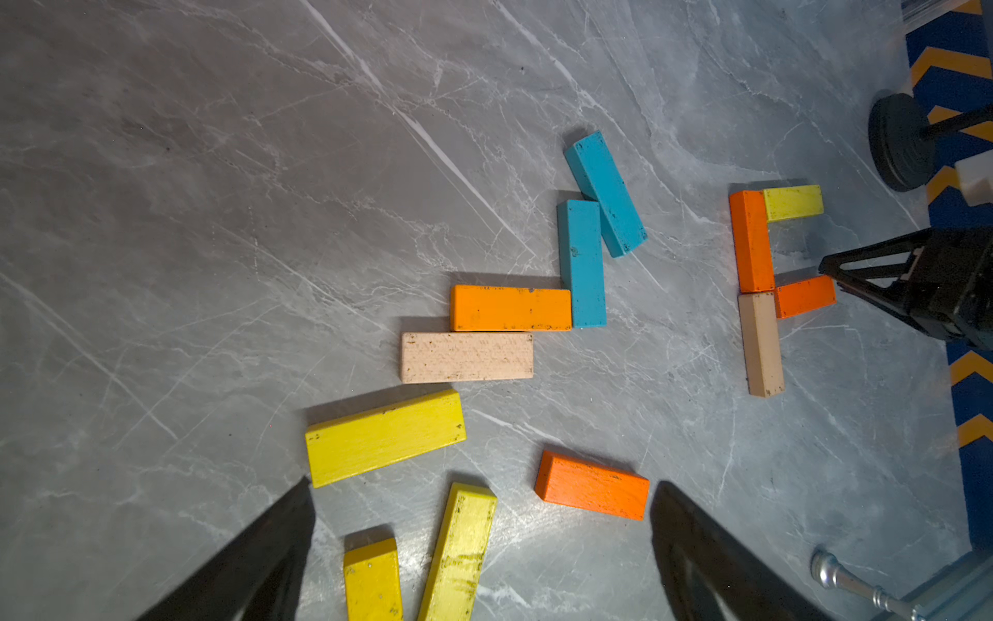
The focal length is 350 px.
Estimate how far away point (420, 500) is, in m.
0.22
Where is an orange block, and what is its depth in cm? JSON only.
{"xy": [577, 484], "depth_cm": 24.3}
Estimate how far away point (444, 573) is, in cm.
20.9
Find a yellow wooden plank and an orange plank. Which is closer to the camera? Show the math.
Yellow wooden plank: pixel (374, 598), depth: about 19.4 cm
Orange plank: pixel (750, 225), depth: about 32.3 cm
Depths: 19.4 < 32.3
Answer: yellow wooden plank
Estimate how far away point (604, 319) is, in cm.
25.9
